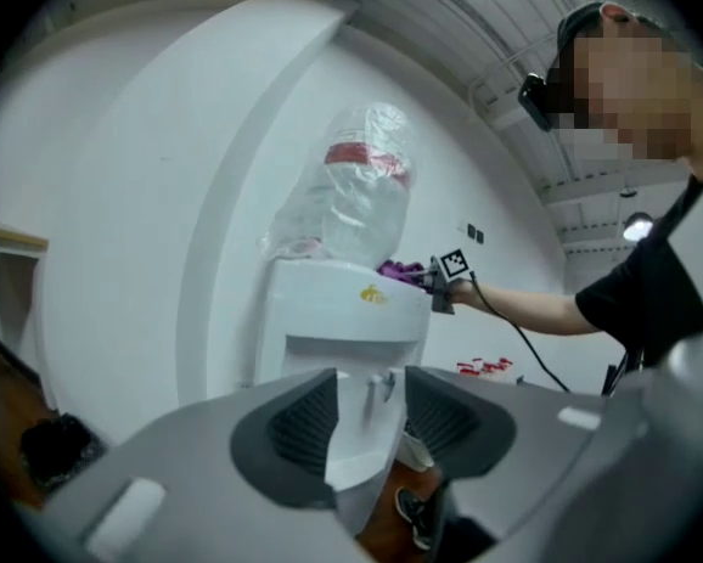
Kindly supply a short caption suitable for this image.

A person holds a device against a white water dispenser, as seen from between two gripper jaws.

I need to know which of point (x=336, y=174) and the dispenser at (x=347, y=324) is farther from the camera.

point (x=336, y=174)

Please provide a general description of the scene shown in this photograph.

The photograph, taken from behind a pair of gripper jaws, shows a white water dispenser with a large clear bottle wrapped in plastic on top. A person in a dark shirt and a cap, whose face is pixelated, holds a device bearing a black-and-white square marker against the side of the dispenser. The surroundings include white walls, a wooden-toned floor and a high ceiling with exposed beams.

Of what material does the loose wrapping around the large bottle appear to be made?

Thin, clear plastic

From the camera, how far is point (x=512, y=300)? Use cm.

32.6

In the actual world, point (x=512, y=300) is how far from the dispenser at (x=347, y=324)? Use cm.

37.3

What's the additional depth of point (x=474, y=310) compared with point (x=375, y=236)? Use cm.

72.2

